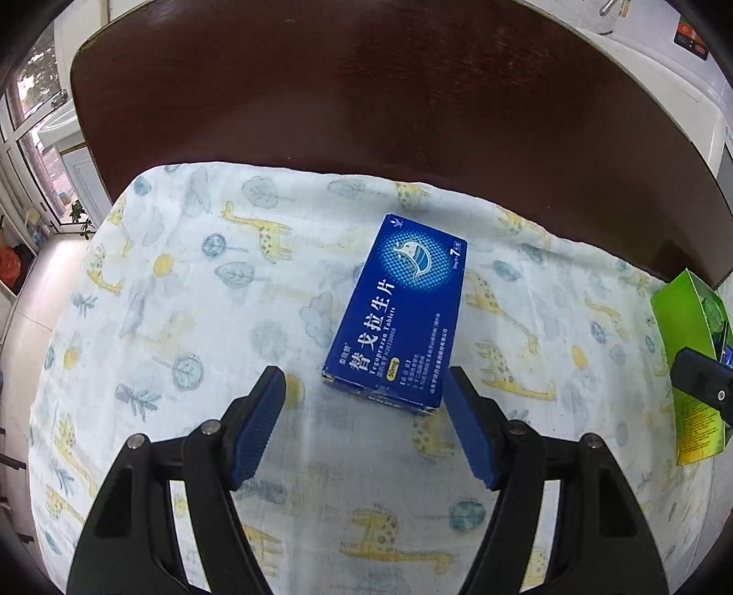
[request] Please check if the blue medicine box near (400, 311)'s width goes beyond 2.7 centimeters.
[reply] yep
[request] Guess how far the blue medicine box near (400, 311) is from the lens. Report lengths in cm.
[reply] Roughly 13.7 centimeters from the viewpoint.
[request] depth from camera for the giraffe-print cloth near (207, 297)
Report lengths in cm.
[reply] About 14.6 centimeters.
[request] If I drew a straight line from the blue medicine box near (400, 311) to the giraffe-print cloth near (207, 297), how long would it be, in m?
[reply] Around 0.111 meters.
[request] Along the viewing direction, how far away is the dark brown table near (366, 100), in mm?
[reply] Roughly 125 millimeters.
